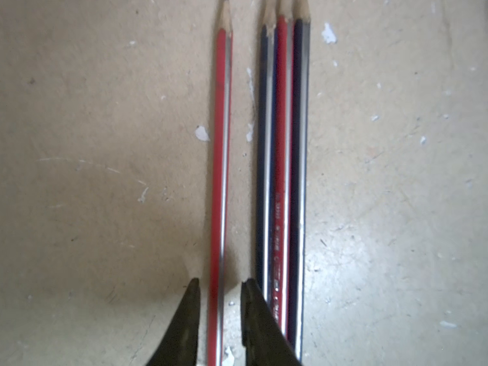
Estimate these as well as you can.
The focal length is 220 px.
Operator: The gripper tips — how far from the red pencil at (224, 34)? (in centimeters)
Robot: 10.6
